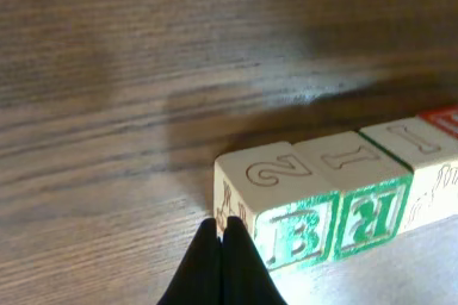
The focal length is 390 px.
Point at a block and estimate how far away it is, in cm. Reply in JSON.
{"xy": [371, 179], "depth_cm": 12.3}
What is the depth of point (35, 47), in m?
0.098
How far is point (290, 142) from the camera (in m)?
0.144
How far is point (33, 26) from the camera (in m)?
0.096
